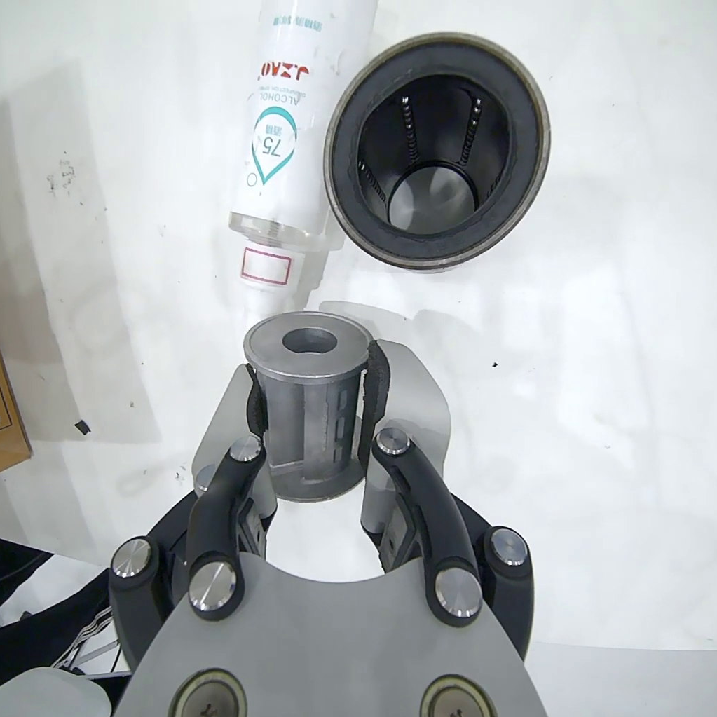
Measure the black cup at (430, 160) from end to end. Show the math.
Actual size ≈ 5.0 cm
Edge pixels: (381, 260), (490, 42)
Apparent size = √((490 - 381)² + (260 - 42)²) = 244 px
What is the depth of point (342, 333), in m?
0.126
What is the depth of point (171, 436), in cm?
20.6
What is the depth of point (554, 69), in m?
0.114
